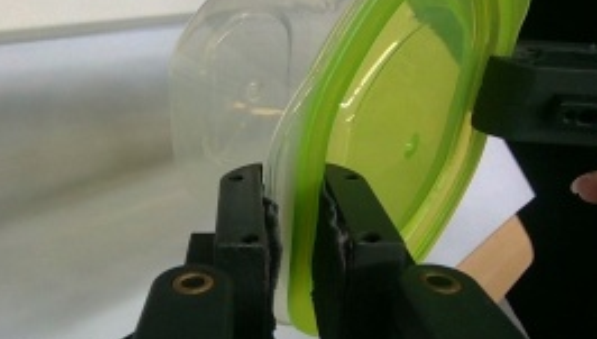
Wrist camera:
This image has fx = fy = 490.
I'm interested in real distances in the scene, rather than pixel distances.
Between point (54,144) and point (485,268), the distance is 0.37 meters.
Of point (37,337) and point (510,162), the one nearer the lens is point (37,337).
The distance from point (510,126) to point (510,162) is 0.38 meters.
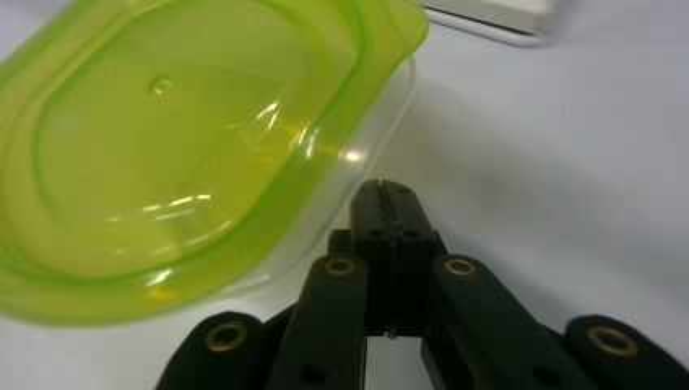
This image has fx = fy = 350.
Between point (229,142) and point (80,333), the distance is 0.08 meters.
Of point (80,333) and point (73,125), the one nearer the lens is point (80,333).
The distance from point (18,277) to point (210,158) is 0.07 meters.
